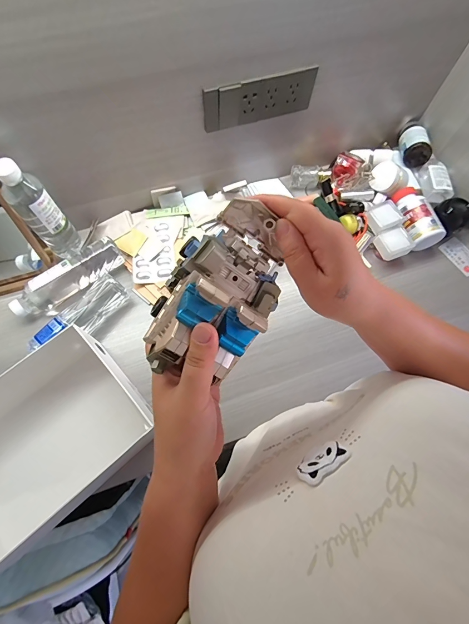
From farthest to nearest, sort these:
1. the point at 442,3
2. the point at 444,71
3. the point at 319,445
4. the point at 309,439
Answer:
the point at 444,71 → the point at 442,3 → the point at 309,439 → the point at 319,445

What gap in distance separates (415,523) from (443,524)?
0.01 metres

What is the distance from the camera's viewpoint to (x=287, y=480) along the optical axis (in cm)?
25.4

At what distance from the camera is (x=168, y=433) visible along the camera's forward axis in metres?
0.24

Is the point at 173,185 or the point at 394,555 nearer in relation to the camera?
the point at 394,555

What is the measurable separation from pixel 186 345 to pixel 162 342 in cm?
1.9

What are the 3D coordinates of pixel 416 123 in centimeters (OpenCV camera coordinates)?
(40.7, -42.2, 72.2)

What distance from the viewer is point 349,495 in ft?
0.71

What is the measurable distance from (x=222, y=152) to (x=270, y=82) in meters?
0.15

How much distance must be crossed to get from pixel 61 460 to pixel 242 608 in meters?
0.47

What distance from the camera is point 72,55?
1.351ft

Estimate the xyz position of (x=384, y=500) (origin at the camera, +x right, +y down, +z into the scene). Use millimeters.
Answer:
(97, 122, 205)

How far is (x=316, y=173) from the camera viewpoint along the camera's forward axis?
70.8cm

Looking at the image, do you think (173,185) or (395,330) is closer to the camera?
(395,330)

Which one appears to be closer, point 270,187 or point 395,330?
point 395,330

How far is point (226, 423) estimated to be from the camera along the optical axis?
21.27 inches

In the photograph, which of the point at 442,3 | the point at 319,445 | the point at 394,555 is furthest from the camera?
the point at 442,3

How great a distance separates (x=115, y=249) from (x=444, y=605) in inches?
24.78

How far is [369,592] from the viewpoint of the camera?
0.549ft

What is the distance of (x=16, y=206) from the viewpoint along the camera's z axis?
507 mm

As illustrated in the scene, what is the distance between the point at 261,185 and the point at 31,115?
1.440 ft

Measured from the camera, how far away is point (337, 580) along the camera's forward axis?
6.98 inches

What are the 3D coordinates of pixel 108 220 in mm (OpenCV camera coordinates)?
(-265, -192, 667)
